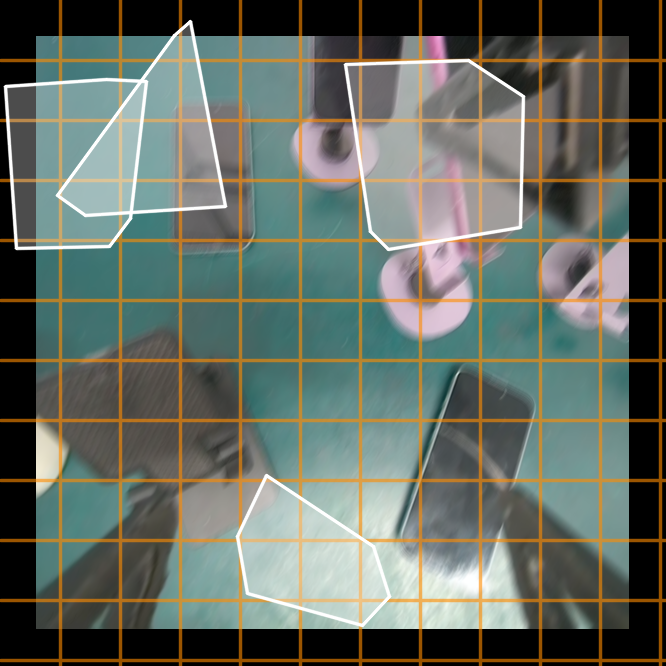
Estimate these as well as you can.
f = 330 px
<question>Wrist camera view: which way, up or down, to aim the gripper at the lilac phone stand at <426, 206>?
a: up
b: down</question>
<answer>a</answer>
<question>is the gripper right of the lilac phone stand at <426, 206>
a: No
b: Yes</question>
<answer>a</answer>
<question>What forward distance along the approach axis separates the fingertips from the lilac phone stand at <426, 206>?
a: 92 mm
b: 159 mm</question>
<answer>b</answer>
